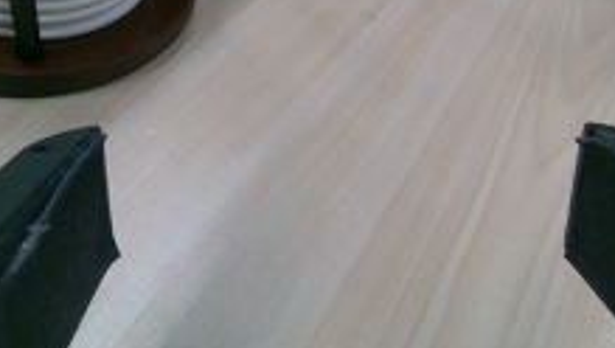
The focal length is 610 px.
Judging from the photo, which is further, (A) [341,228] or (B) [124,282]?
(A) [341,228]

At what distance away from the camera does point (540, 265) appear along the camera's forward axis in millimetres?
186

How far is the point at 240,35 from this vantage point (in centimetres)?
21.0

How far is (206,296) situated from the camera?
6.18 inches

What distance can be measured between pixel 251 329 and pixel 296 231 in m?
0.031

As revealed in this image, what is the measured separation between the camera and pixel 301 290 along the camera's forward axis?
0.538ft

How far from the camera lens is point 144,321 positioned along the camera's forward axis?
0.491ft

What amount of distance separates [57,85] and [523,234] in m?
0.147

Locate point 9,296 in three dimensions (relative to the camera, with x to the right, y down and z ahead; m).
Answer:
(-0.032, 0.013, 0.066)

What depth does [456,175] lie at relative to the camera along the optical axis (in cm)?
19.8

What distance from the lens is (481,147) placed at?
0.207m

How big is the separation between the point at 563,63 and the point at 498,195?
0.079 meters

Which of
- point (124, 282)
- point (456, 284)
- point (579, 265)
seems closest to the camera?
point (579, 265)

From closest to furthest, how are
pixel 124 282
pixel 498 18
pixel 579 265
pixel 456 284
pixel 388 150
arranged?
pixel 579 265 → pixel 124 282 → pixel 456 284 → pixel 388 150 → pixel 498 18

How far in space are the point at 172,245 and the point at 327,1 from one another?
11.8 cm

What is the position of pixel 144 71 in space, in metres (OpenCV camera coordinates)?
(-0.052, -0.033, 0.192)

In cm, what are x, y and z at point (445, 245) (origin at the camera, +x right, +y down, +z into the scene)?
(4.0, 2.1, 18.2)

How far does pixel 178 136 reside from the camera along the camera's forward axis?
7.14 inches

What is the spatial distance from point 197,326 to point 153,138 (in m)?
0.058

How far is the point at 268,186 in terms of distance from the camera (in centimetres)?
17.9

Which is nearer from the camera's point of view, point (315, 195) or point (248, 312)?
point (248, 312)

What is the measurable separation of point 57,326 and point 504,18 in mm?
222

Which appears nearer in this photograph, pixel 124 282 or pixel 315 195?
pixel 124 282
